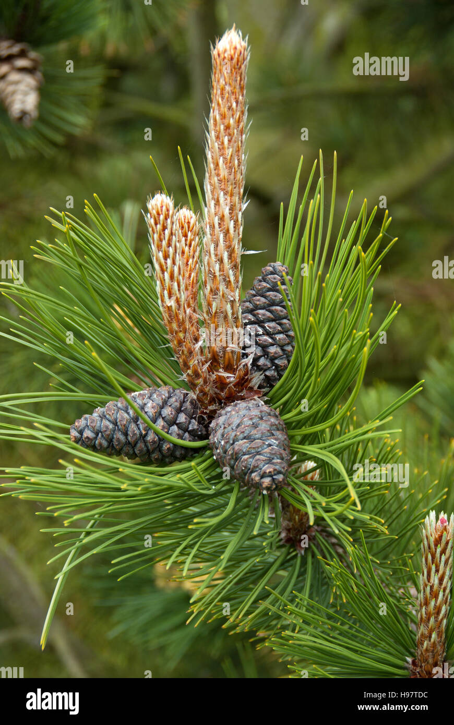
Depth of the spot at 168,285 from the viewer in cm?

Approximately 46.5 centimeters

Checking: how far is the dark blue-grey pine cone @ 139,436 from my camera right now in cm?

Approximately 47.0 centimeters

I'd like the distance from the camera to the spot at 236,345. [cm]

Approximately 47.6 centimeters

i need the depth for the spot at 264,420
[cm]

Approximately 45.9 centimeters

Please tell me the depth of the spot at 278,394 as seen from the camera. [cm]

Approximately 49.8 centimeters

